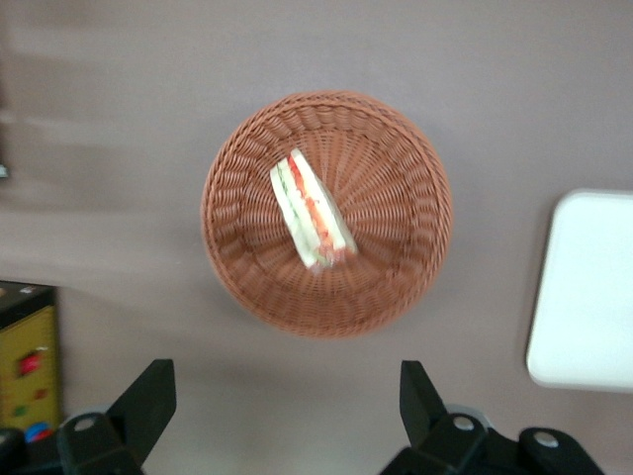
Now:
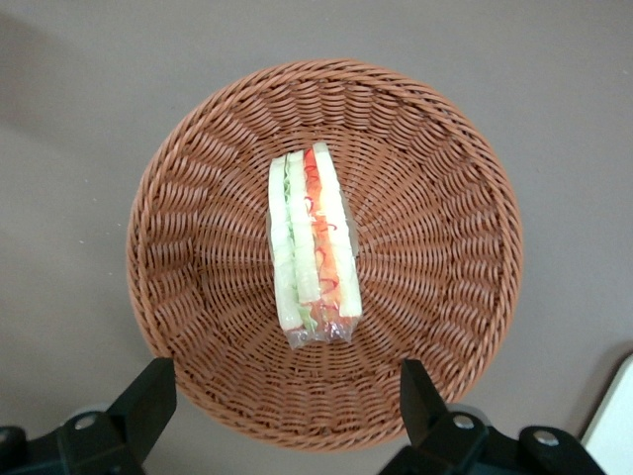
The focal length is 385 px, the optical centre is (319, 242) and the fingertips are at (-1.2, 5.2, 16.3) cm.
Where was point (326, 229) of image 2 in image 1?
[313, 204]
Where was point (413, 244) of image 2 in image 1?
[378, 188]
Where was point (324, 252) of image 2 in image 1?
[316, 218]
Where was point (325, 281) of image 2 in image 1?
[321, 234]
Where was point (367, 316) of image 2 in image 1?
[366, 242]
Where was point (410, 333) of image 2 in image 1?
[399, 244]
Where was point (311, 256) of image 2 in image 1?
[310, 223]
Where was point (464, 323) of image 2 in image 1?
[427, 226]
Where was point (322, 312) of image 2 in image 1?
[325, 251]
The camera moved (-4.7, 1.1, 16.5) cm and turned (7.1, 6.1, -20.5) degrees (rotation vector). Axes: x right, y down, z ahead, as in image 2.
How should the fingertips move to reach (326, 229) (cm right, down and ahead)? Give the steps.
Match in image 1: (313, 204)
Lens distortion: small
With the camera's turn undone = (313, 204) rotated by (-7.1, -6.1, 20.5) degrees = (278, 244)
Disparity in x = 278 − 326 = -48 px
Pixels from centre = 278 − 319 = -41 px
Depth = (focal length × move right − pixels from centre × move ahead) / disparity = (385 × (-4.7) − (-41) × 16.5) / (-48) = (-1809.5 − (-676.5)) / (-48) = -1133 / (-48) = 23.6 cm
Right of the camera = (x − centre x) × depth / focal length = (326 − 319) × 23.6 / 385 = 0.4 cm
Down from the camera = (y − centre y) × depth / focal length = (229 − 242) × 23.6 / 385 = -0.8 cm
From the fingertips = (right, down, depth) − fingertips = (0.4, -0.8, 23.6) − (-1.2, 5.2, 16.3) = (1.6, -6.0, 7.3) cm
If I closed now, would that point be between the fingertips? no
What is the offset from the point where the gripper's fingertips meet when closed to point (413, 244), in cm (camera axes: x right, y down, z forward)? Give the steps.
Match in image 1: (378, 188)
Lens distortion: small
With the camera's turn undone = (378, 188) rotated by (-7.1, -6.1, 20.5) degrees = (344, 252)
Disparity in x = 344 − 413 = -69 px
Pixels from centre = 344 − 319 = 25 px
Depth = (focal length × move right − pixels from centre × move ahead) / disparity = (385 × (-4.7) − 25 × 16.5) / (-69) = (-1809.5 − 412.5) / (-69) = -2222 / (-69) = 32.2 cm
Right of the camera = (x − centre x) × depth / focal length = (413 − 319) × 32.2 / 385 = 7.9 cm
Down from the camera = (y − centre y) × depth / focal length = (244 − 242) × 32.2 / 385 = 0.2 cm
From the fingertips = (right, down, depth) − fingertips = (7.9, 0.2, 32.2) − (-1.2, 5.2, 16.3) = (9.1, -5.0, 15.9) cm
If I closed now, would that point be between the fingertips? no
